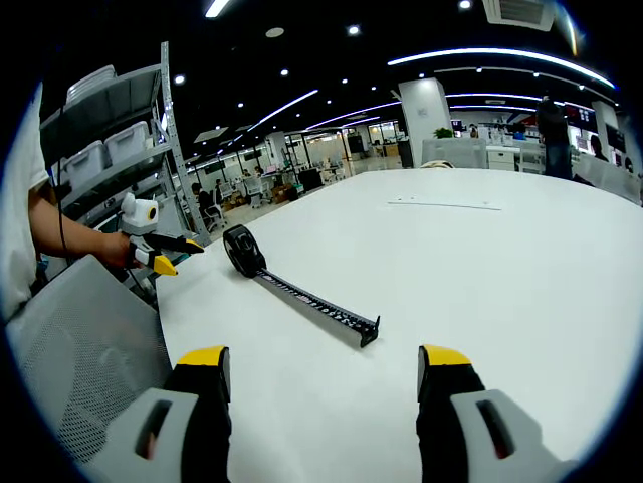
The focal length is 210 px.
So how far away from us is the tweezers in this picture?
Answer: No tweezers in view, so I can't say.
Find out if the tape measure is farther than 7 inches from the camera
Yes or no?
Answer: yes
